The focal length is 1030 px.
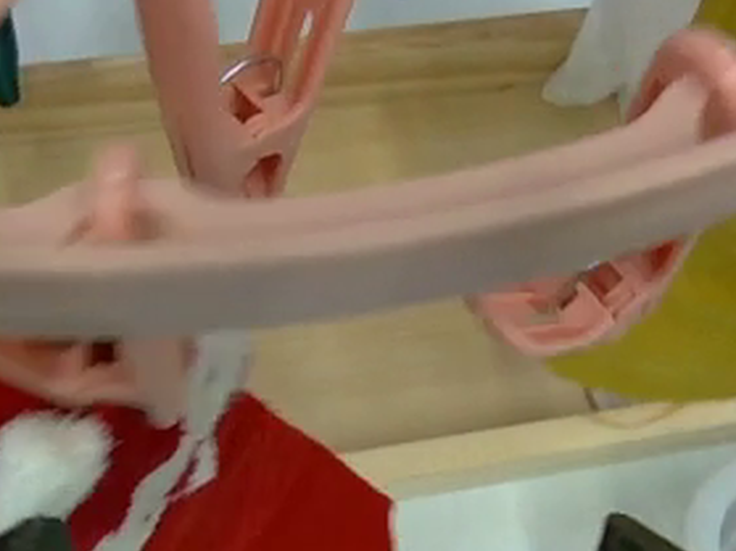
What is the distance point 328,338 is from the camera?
529 mm

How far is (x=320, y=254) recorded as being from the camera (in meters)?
0.10

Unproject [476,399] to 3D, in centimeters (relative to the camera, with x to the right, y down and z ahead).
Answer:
(5.5, 6.4, 52.7)

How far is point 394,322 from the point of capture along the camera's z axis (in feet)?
1.77

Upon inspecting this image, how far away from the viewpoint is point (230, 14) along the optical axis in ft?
2.00

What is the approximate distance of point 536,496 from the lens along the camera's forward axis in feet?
1.68

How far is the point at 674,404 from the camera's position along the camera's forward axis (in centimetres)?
48.2

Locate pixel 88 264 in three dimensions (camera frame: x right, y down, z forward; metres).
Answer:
(-0.025, -0.001, 0.093)

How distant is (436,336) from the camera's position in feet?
1.77

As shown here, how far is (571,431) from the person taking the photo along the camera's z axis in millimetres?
475

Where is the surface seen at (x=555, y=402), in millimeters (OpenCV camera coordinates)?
(96, 66, 532)

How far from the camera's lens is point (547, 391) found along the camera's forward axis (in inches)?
21.02
